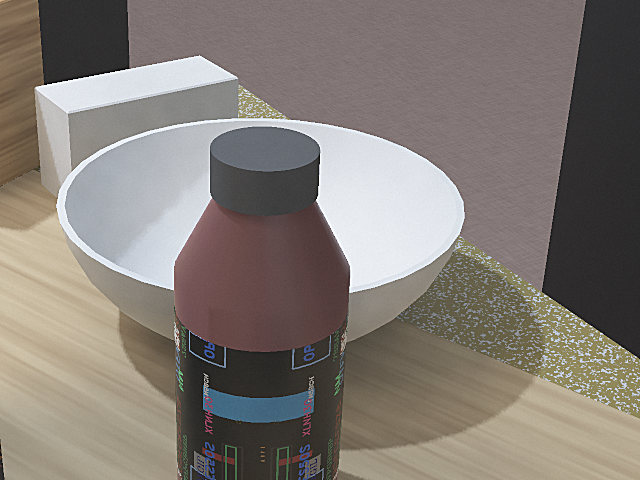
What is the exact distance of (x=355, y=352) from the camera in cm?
45.8

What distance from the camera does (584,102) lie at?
34.21 inches

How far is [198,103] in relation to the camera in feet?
1.851

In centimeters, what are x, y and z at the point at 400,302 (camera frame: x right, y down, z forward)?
(2.9, 2.2, 42.3)

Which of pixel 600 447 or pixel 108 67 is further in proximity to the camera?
pixel 108 67

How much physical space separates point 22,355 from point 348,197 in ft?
0.517

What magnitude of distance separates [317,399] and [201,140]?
0.690 feet

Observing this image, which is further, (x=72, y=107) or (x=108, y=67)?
(x=108, y=67)

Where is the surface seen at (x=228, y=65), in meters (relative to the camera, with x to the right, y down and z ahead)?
(-0.197, -0.375, 2.568)

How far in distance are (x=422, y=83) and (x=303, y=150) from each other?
7.316 ft

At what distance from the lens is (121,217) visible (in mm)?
495

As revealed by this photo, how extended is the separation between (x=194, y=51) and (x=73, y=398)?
7.449 ft

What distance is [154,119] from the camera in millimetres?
553

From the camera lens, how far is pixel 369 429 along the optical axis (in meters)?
0.416

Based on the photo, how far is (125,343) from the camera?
0.457 m

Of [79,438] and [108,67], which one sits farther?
[108,67]

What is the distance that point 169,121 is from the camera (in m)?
0.558
